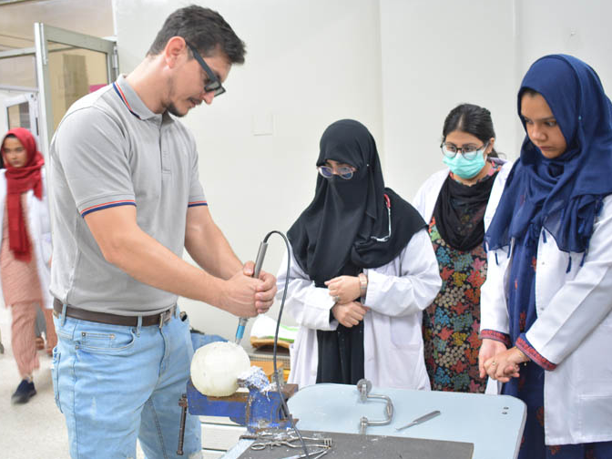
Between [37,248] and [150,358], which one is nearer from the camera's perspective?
[150,358]

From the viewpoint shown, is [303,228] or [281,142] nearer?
[303,228]

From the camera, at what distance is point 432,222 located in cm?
231

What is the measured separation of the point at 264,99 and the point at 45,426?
2.15 metres

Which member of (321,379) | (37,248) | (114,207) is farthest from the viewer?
(37,248)

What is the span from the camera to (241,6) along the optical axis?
361 cm

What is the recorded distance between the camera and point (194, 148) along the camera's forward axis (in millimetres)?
1514

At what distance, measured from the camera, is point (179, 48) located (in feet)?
4.34

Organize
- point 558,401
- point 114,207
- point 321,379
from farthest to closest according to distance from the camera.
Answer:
1. point 321,379
2. point 558,401
3. point 114,207

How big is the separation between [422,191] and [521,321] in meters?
0.92

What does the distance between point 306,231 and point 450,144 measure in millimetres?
667

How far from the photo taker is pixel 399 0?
3.12m

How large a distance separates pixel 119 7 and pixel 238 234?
1.63m

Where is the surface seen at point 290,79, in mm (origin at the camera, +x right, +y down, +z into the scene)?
(-88, -873, 3553)

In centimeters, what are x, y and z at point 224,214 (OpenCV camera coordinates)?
(-51, -9, 380)

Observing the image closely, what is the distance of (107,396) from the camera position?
4.16 ft

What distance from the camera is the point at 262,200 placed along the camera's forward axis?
12.2 feet

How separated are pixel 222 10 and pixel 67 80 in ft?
3.41

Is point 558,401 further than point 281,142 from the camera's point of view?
No

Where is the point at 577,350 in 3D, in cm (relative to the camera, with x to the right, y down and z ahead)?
(65, 29, 149)

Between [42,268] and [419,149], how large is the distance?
7.43ft

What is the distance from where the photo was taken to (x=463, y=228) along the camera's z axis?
7.32 ft

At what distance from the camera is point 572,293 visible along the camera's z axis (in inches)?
58.1
